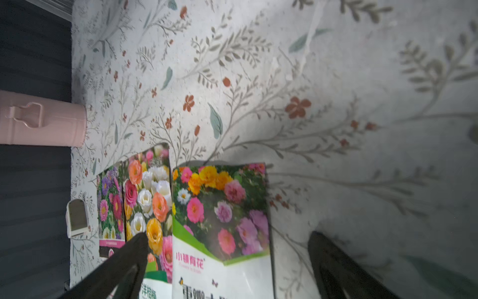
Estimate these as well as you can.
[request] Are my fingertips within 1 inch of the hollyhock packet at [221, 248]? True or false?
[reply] False
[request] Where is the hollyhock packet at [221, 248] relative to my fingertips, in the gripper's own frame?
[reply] 0.3 inches to the left / 1.5 inches down / 0.8 inches forward
